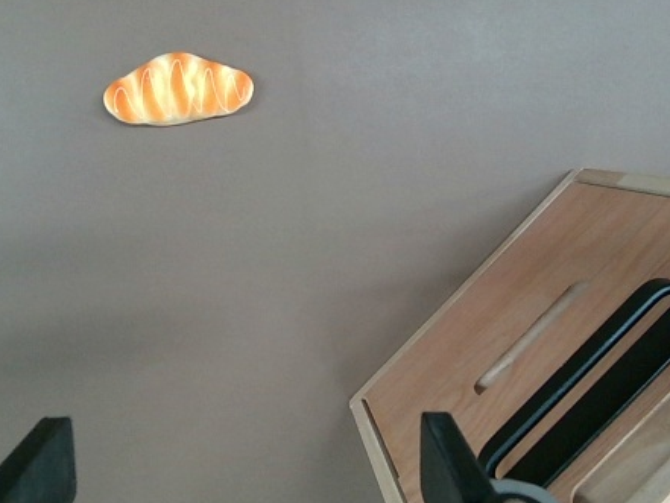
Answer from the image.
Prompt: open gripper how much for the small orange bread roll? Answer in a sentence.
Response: The real-world width of the small orange bread roll is close to 62 millimetres.

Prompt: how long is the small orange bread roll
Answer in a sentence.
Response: At its longest, the small orange bread roll measures roughly 129 millimetres.

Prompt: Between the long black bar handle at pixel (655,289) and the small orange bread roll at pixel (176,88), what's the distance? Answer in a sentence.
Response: The distance of the long black bar handle at pixel (655,289) from the small orange bread roll at pixel (176,88) is about 391 millimetres.

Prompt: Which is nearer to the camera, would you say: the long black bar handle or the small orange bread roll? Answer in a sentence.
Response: For the long black bar handle versus the small orange bread roll, closer to the camera is the long black bar handle.

